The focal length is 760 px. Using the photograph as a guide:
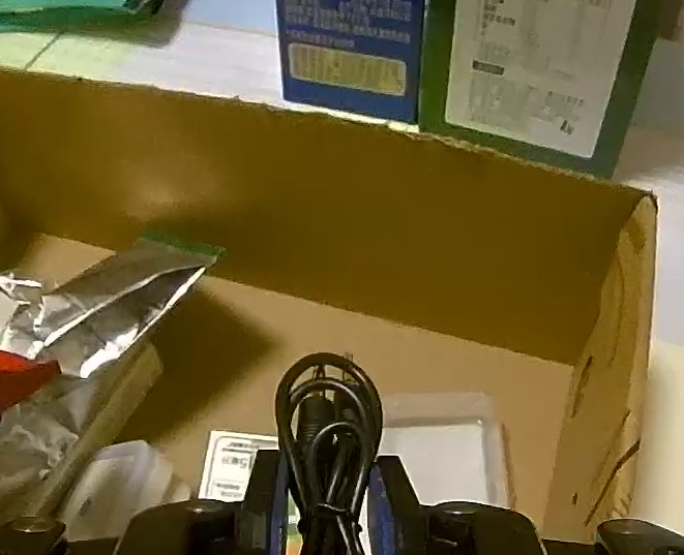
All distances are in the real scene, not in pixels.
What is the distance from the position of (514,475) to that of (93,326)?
19.9 cm

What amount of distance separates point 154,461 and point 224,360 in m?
0.087

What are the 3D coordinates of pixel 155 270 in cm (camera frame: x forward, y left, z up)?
(31.8, 7.8, 0.3)

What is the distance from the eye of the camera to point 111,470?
1.015 feet

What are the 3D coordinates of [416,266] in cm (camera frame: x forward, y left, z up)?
(35.4, -3.4, 0.5)

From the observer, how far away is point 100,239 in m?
0.420

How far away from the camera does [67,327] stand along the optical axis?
29.6cm

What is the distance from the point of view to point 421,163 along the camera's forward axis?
0.302 meters

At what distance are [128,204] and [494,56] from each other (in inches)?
8.43

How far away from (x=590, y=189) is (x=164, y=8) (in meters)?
0.417

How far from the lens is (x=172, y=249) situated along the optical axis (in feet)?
1.139

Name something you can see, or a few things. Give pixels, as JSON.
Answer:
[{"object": "coiled black cable", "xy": [333, 503]}]

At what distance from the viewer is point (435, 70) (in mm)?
440

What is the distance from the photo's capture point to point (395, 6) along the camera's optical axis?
0.423m

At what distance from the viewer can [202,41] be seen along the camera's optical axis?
550mm

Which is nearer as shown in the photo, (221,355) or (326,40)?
(221,355)

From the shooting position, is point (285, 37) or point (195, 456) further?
point (285, 37)
